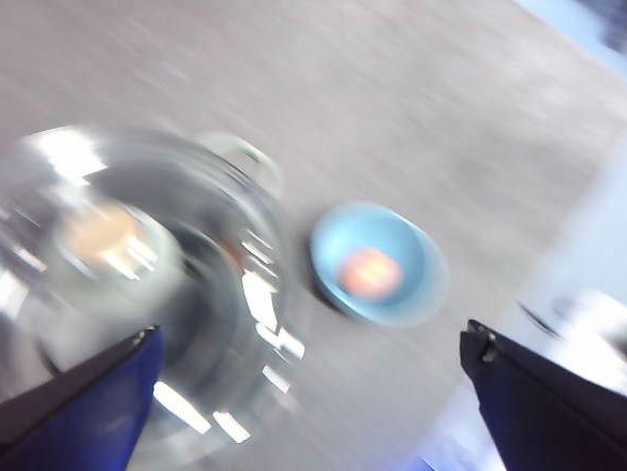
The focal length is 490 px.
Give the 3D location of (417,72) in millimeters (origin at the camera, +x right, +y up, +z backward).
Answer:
(144, 227, -680)

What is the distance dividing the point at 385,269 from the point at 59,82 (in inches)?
16.38

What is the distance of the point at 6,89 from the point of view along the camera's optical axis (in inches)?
20.92

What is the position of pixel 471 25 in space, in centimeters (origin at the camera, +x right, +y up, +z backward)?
(24.2, 32.3, -75.5)

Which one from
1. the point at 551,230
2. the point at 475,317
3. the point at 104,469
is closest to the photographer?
the point at 104,469

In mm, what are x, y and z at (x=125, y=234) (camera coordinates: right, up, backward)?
(-107, 1, -279)

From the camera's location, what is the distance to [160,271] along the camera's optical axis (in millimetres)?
291

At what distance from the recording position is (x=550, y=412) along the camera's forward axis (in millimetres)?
76

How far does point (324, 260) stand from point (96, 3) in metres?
0.449

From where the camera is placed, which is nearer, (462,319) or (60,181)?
(60,181)

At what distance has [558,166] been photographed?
64.6cm

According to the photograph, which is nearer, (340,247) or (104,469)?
(104,469)

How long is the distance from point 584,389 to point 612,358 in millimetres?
537

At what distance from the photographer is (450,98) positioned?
66.9cm

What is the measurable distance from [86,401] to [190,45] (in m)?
0.617

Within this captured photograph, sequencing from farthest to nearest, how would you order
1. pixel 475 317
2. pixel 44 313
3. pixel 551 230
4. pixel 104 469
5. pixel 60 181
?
pixel 551 230, pixel 475 317, pixel 44 313, pixel 60 181, pixel 104 469

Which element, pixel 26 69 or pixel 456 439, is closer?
pixel 456 439

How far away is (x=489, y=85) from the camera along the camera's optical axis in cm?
69.7

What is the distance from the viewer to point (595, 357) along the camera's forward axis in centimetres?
52.0

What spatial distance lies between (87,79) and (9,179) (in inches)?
10.47

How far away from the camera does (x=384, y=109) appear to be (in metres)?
0.635

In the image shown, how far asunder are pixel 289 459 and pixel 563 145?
540mm

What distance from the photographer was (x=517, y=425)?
0.085m
